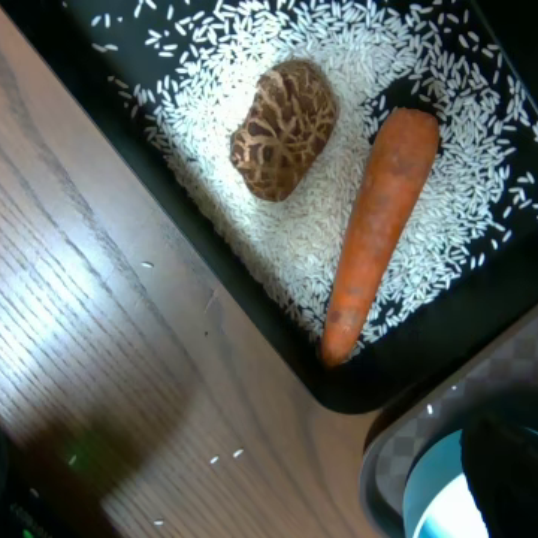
How far away does the black tray at (535,29) sit from the point where this was shot?
[a] 88 cm
[b] 10 cm
[c] 43 cm
[d] 21 cm
[d]
So how long's the carrot at (405,142)?
[a] 3 cm
[b] 13 cm
[c] 8 cm
[d] 5 cm
[b]
